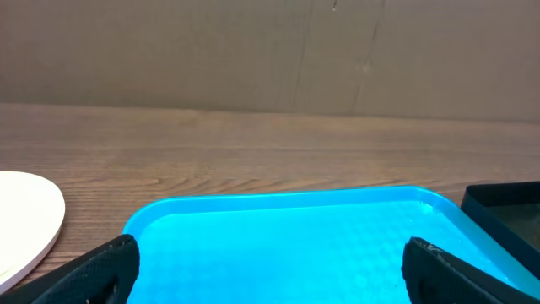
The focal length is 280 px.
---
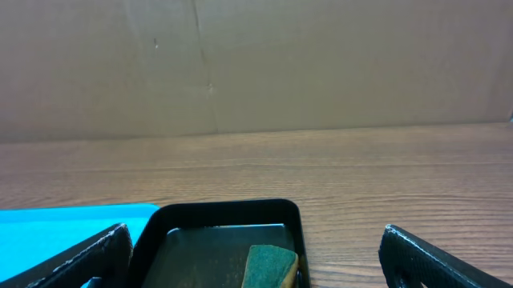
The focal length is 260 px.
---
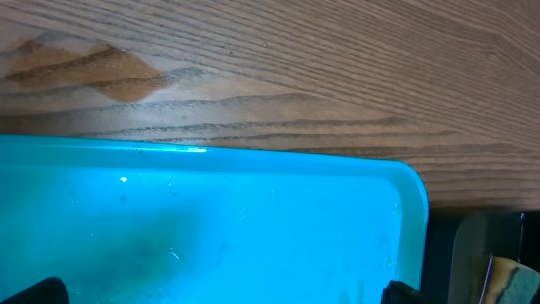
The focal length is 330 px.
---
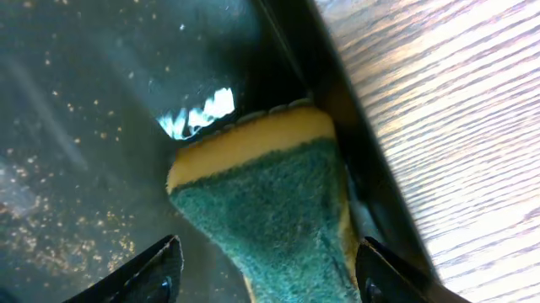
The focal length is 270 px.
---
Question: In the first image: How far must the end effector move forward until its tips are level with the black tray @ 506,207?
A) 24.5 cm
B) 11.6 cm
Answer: A

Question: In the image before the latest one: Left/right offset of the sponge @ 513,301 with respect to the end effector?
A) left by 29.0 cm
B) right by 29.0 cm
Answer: B

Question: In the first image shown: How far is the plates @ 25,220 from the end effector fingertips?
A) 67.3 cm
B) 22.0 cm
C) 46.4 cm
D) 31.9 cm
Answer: D

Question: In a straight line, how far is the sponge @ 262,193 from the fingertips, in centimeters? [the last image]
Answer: 2.5 cm

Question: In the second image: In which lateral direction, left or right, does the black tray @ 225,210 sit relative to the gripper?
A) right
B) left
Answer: B

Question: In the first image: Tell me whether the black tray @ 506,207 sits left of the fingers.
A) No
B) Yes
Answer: A

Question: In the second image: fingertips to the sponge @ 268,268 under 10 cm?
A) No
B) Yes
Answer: A

